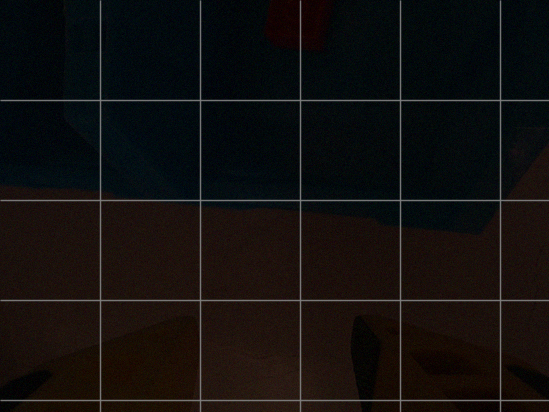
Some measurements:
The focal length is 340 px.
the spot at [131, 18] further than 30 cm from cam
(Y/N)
N

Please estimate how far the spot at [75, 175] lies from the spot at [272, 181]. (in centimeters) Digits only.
12.9

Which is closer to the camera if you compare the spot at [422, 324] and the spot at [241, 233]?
spot at [422, 324]

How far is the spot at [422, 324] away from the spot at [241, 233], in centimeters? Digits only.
12.8

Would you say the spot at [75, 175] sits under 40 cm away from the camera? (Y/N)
Y

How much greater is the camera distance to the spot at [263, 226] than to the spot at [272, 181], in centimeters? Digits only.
5.9

